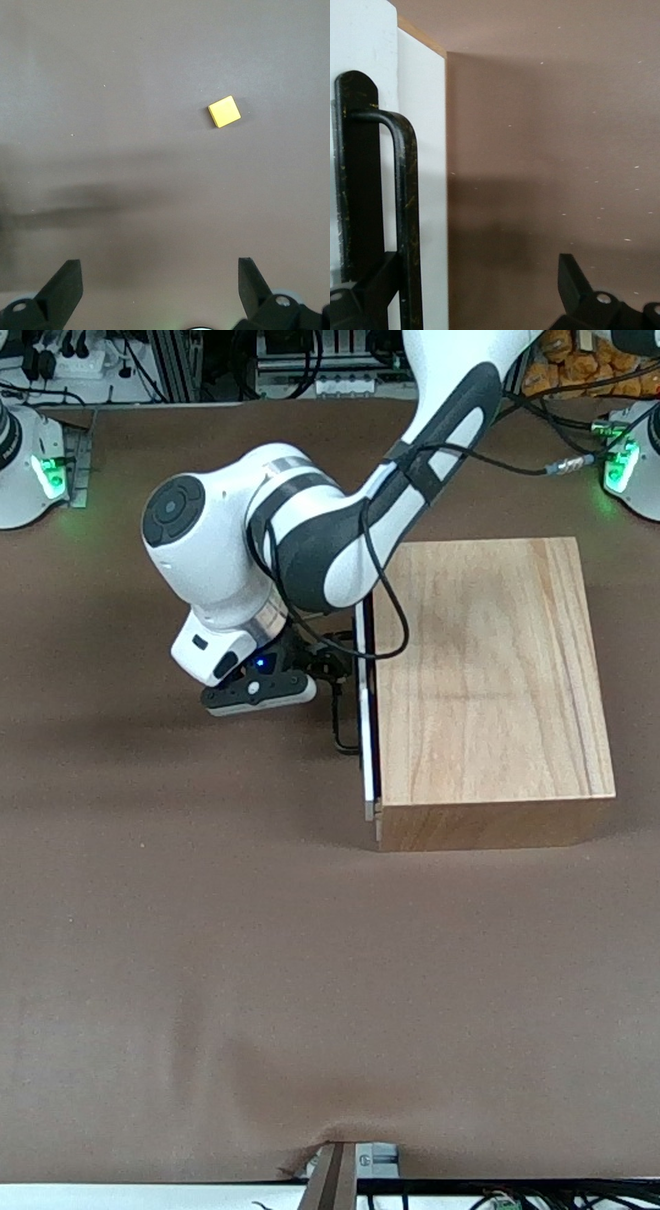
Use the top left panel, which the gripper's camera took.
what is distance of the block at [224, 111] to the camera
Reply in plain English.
It's roughly 54.3 cm from the lens.
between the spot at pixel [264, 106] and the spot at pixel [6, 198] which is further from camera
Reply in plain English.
That would be the spot at pixel [6, 198].
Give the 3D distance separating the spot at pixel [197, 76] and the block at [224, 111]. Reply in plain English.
Best guess: 10.2 cm.
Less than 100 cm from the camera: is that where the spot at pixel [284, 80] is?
Yes.
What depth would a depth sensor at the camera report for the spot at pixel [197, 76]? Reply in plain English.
The depth is 57.2 cm.
